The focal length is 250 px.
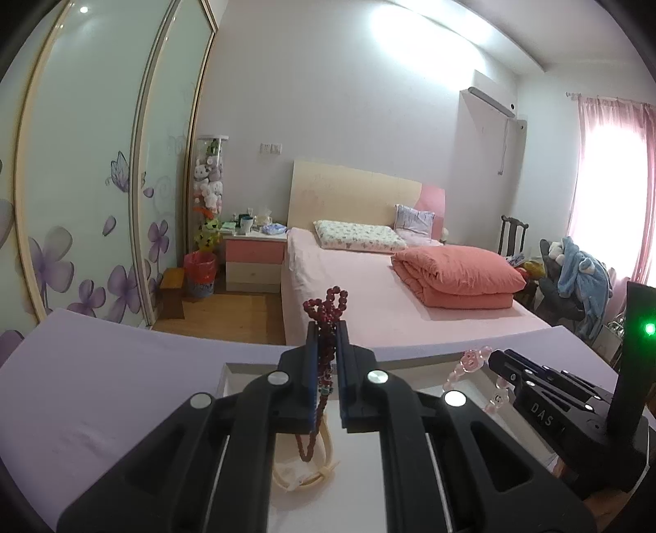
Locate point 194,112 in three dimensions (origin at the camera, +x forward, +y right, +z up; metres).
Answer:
(1.546, -1.080, 1.255)

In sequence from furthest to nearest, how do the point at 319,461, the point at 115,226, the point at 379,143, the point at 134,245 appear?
the point at 379,143 > the point at 134,245 > the point at 115,226 > the point at 319,461

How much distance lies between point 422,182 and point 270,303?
1758mm

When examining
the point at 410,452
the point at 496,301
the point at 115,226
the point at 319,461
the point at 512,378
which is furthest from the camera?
the point at 496,301

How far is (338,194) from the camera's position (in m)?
2.036

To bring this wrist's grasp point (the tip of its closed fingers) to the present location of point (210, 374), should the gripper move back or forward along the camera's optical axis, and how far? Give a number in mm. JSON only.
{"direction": "forward", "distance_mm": 118}

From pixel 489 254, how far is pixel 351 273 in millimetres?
847

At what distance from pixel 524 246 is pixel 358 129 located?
87.74 inches

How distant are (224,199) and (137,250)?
970mm

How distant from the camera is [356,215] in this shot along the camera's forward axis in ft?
6.963

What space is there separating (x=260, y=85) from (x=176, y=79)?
0.763 metres

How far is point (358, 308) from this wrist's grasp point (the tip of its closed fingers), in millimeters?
952

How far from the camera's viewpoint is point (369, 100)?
6.015 ft

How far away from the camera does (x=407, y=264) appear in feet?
4.715

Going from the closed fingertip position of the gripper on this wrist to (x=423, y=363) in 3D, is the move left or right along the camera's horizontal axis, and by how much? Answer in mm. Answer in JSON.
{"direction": "right", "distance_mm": 122}

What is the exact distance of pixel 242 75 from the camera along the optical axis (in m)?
1.556

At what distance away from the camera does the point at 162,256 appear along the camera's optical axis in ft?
4.825

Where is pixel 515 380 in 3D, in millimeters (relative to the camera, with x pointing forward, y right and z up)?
(135, 141, -84)

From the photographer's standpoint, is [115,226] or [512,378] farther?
[115,226]

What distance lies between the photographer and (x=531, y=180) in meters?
2.086

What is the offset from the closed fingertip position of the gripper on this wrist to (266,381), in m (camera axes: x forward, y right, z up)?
(-0.056, -0.020, -0.002)

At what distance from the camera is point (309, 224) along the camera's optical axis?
2075 millimetres

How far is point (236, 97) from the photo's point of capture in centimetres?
162.7

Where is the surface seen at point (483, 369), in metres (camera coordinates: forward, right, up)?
(0.277, 0.215, -0.140)

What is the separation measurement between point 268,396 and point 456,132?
2802 millimetres

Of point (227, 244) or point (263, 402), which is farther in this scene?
point (227, 244)
